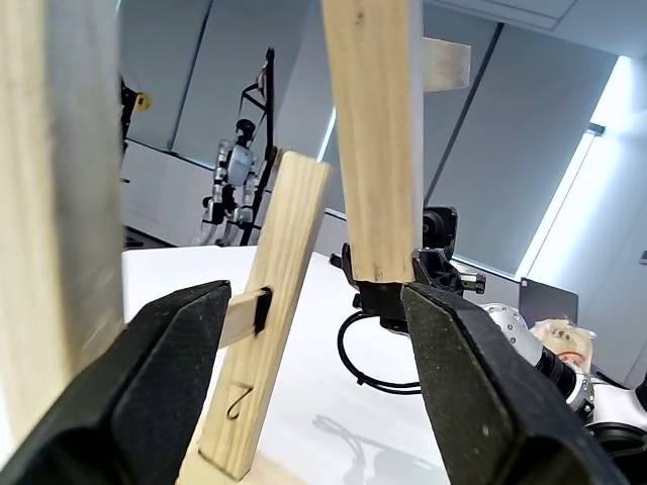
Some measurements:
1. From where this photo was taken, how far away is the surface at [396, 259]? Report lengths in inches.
Roughly 6.8 inches.
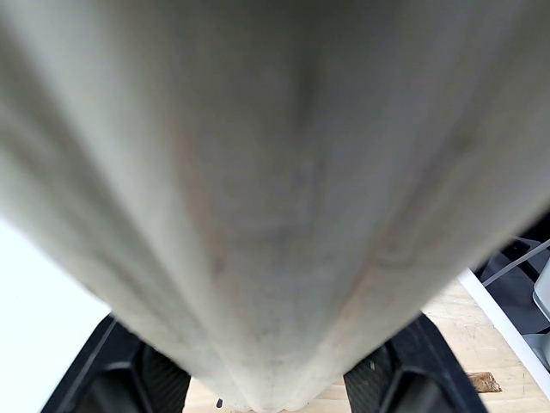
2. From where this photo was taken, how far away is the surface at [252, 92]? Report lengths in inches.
Roughly 1.3 inches.
